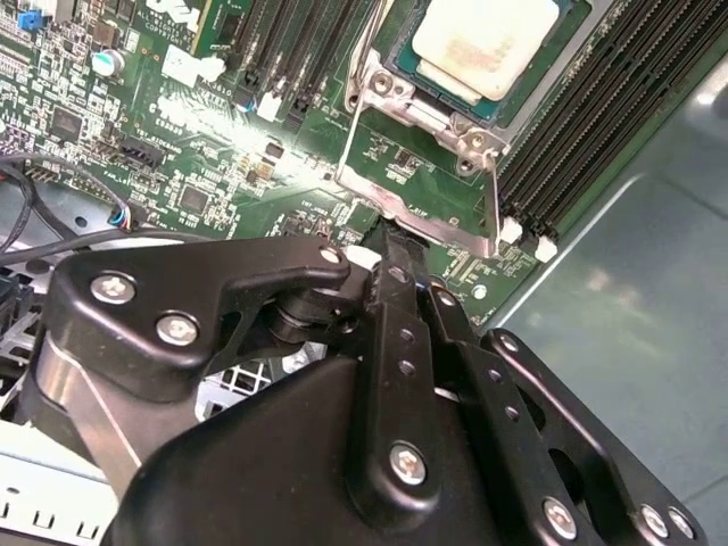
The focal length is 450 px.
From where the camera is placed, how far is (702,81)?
0.592 feet

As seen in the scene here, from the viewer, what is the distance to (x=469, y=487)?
0.237 ft

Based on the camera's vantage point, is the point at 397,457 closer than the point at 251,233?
Yes

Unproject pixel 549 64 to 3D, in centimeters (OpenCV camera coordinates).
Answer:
(7.4, -8.1, 17.5)

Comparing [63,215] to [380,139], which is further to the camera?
[63,215]

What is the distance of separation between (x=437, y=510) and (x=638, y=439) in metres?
0.111

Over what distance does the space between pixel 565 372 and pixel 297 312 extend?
12.8 cm

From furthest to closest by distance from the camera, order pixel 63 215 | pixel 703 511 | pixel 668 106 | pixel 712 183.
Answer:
pixel 63 215
pixel 668 106
pixel 712 183
pixel 703 511

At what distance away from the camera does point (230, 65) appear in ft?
0.557

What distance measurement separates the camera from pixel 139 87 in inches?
7.09

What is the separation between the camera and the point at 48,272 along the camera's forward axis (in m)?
0.239

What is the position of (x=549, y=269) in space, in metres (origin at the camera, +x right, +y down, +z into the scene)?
(0.092, -0.001, 0.220)

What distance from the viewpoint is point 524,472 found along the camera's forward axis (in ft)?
0.234

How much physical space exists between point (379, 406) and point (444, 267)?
16.4 centimetres

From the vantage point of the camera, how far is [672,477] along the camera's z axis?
12.6 cm

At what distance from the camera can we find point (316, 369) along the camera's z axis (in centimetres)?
8.1

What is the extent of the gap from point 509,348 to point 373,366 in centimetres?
5.1
